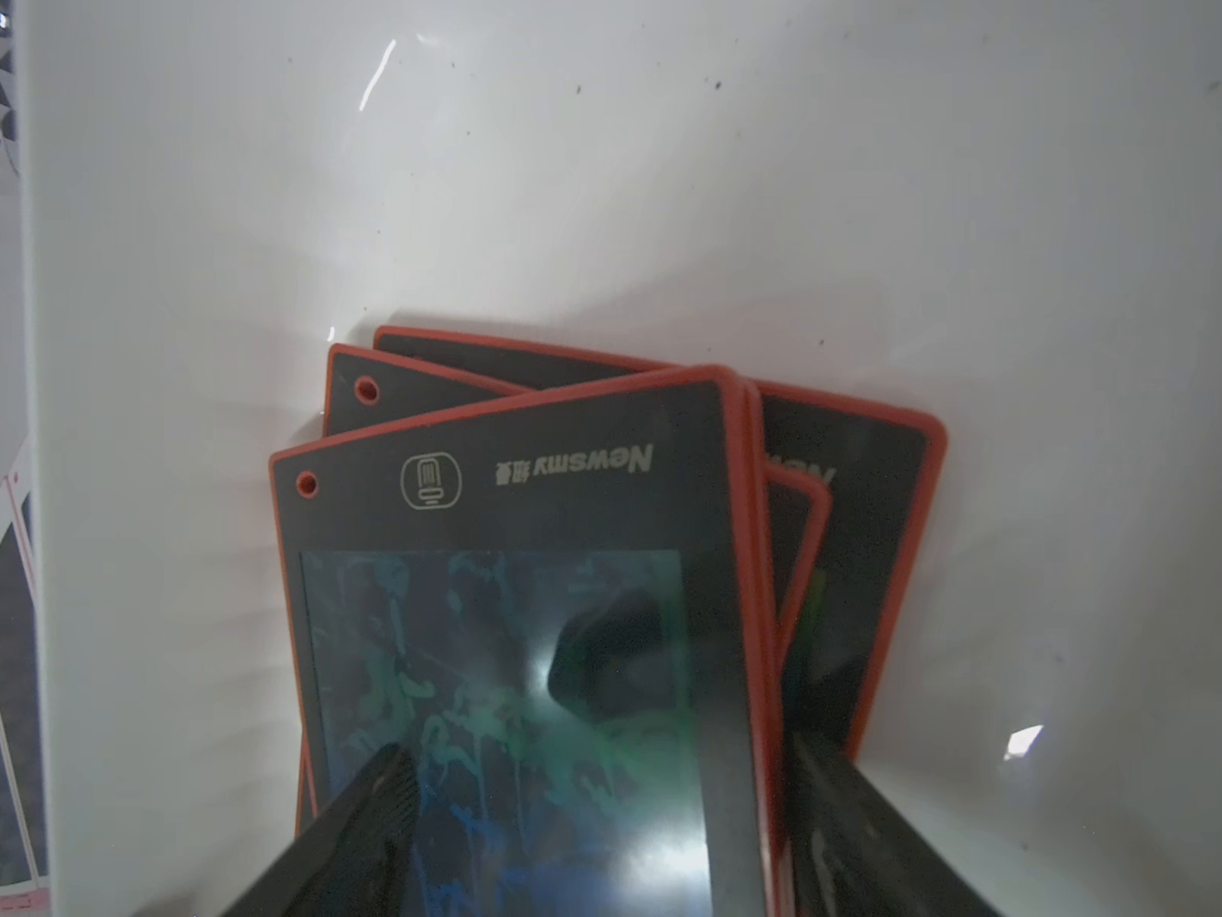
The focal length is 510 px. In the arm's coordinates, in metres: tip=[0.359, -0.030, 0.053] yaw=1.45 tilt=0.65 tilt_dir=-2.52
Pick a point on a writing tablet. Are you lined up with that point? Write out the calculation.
Writing tablet: pixel (495, 675)
Spot straight below the gripper: (557, 754)
Error right in the picture ~ -0.014 m
Error up in the picture ~ 0.011 m
Picture right, in the arm's axes = (cos(yaw), sin(yaw)) = (cos(1.45), sin(1.45)) = (0.121, 0.993)
Picture up, in the arm's axes = (-sin(yaw), cos(yaw)) = (-0.993, 0.121)
Move = error right * picture right + error up * picture up = -0.014 * (0.121, 0.993) + 0.011 * (-0.993, 0.121) = (-0.013, -0.013) m
Target = tip + move = (0.359, -0.030) + (-0.013, -0.013) = (0.346, -0.043) m
Distance to move = sqrt((-0.013)**2 + (-0.013)**2) = 0.018 m
Lined up (within 0.02 m)? 0.018 < 0.02, so yes
